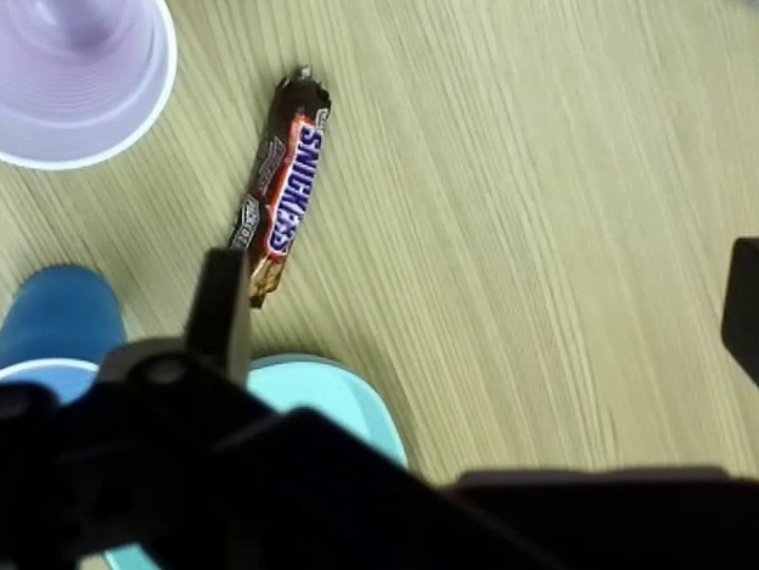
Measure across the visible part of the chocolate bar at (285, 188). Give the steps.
True size ≈ 3.4 cm
Endpoints: (250, 177), (309, 196)
Size in pixels = √((309 - 250)² + (196 - 177)²) = 62 px
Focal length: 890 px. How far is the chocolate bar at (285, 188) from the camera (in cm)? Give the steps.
Distance from the camera = focal length · true size / size in pixels = 890 · 3.4 / 62 = 48.8 cm
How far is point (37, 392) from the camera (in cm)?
11.2
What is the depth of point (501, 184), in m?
0.517
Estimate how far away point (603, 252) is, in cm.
54.7
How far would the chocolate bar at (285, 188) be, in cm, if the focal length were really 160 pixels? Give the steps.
Distance from the camera = focal length · true size / size in pixels = 160 · 3.4 / 62 = 8.8 cm
